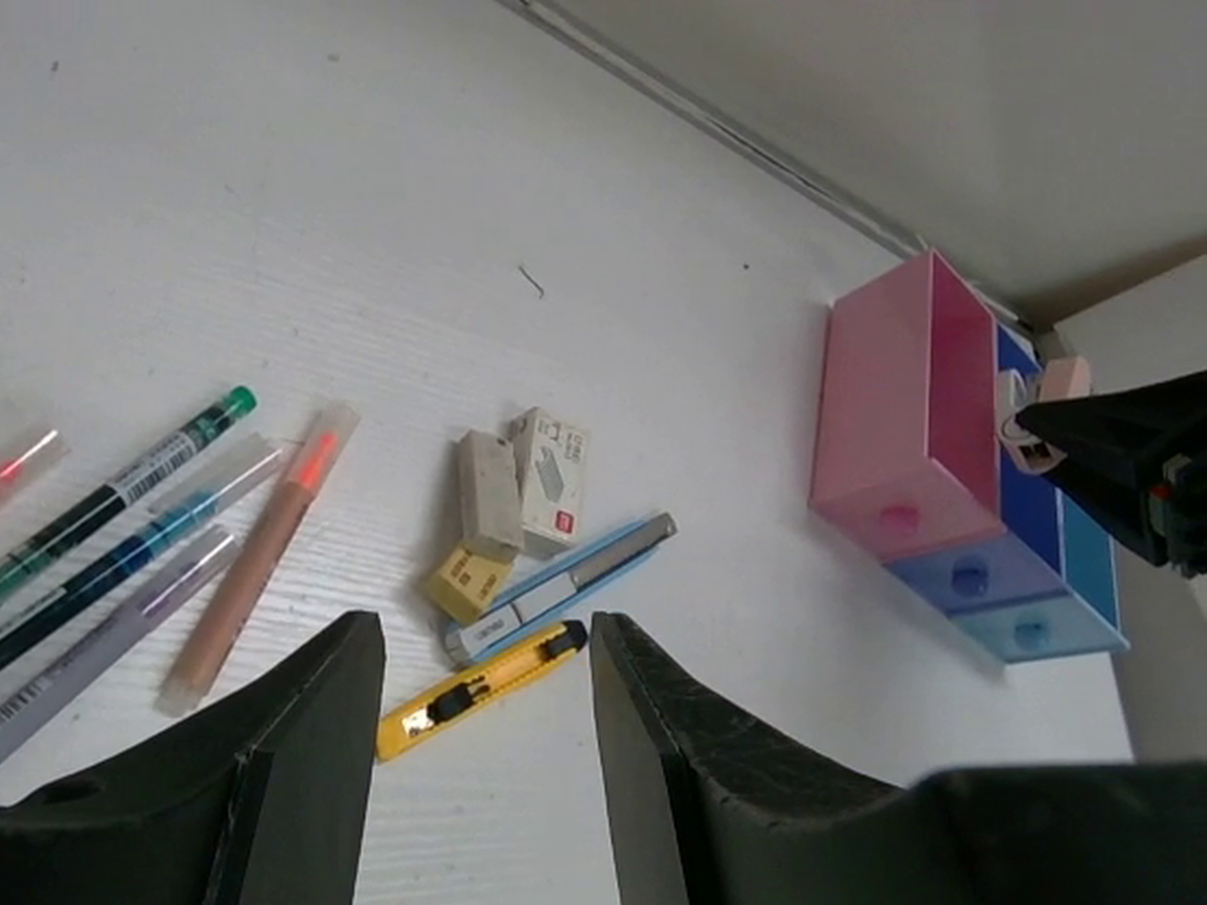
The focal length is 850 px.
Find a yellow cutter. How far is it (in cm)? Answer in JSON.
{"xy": [475, 690], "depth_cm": 31.2}
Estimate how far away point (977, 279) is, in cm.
76.9
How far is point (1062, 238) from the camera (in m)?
0.71
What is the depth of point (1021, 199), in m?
0.67
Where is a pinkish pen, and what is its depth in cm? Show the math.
Pixel: (262, 555)
Edge pixels: (171, 713), (342, 405)
Apparent size = sqrt((342 - 171)^2 + (713 - 405)^2) = 352 px
Actual size: about 12.0 cm
Distance = focal length * actual size / apparent size = 850 * 12.0 / 352 = 29.0 cm
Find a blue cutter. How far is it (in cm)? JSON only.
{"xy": [566, 588], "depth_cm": 34.8}
